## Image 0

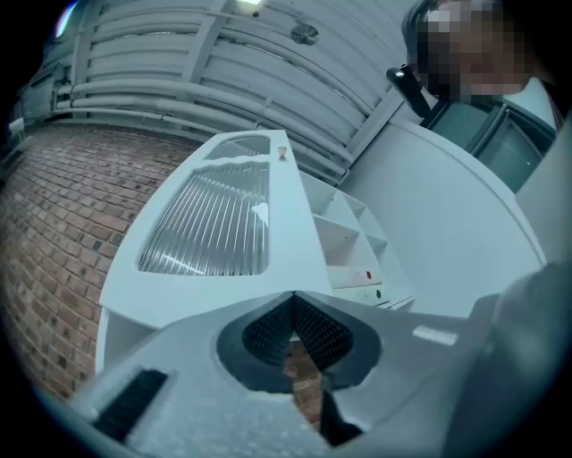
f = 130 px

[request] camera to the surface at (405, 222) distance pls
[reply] 844 millimeters
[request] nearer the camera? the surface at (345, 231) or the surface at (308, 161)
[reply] the surface at (345, 231)
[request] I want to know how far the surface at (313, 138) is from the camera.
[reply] 1028 millimeters
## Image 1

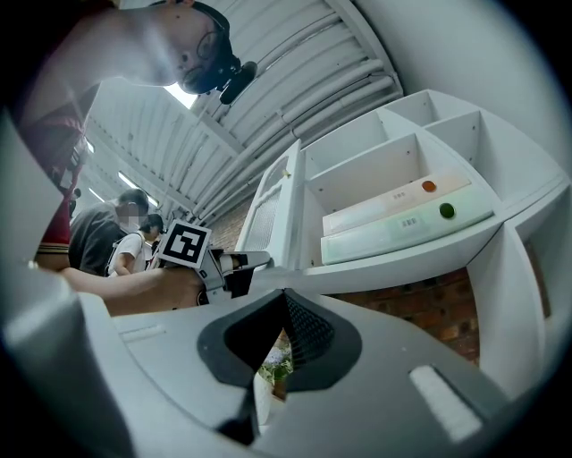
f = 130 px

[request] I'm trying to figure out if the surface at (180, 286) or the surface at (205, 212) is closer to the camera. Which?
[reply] the surface at (180, 286)
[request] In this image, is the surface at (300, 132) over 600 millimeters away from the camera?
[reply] yes
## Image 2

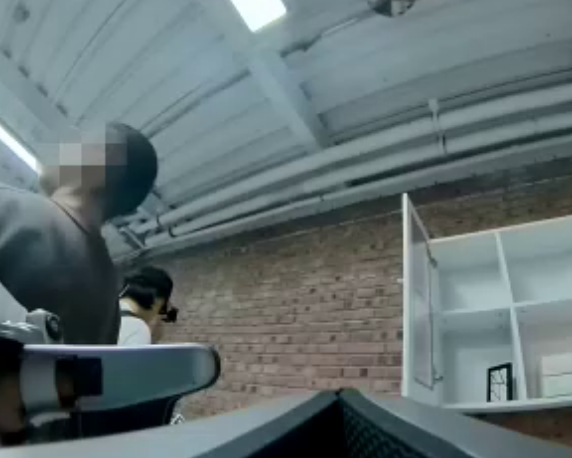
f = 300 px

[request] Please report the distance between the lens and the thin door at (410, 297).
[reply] 747 millimeters
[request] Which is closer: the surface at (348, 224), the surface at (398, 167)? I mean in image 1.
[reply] the surface at (348, 224)
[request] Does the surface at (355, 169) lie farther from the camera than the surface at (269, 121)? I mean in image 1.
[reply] no
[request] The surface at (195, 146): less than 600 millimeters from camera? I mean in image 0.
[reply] no
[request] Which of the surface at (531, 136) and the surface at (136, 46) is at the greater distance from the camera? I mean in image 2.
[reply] the surface at (136, 46)
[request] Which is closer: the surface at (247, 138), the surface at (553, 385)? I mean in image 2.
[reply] the surface at (553, 385)
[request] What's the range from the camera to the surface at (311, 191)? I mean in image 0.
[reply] 744 millimeters
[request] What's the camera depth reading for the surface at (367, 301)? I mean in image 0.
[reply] 302 millimeters
